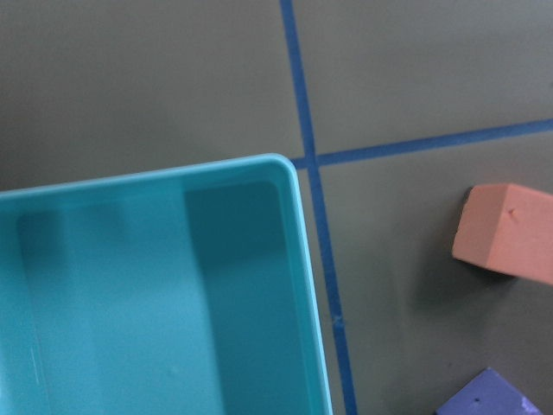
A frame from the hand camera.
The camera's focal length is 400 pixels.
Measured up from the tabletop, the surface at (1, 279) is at 2 centimeters.
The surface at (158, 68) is 0 centimeters above the tabletop.
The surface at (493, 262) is 6 centimeters above the tabletop.
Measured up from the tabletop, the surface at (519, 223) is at 6 centimeters.
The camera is 34 centimeters above the tabletop.
